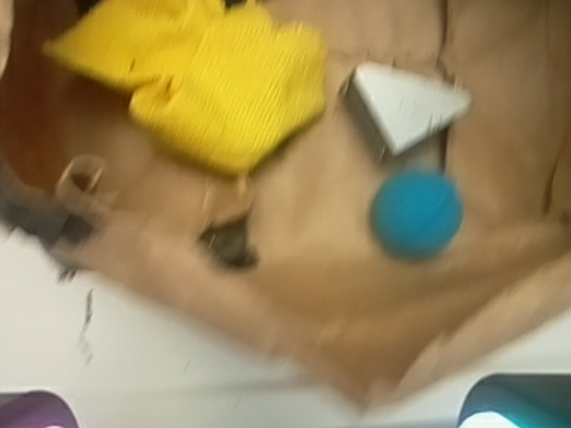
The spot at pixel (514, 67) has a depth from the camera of 0.270 m.
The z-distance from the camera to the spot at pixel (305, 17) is 0.270 m.
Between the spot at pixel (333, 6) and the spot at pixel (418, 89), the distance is 0.064 m.
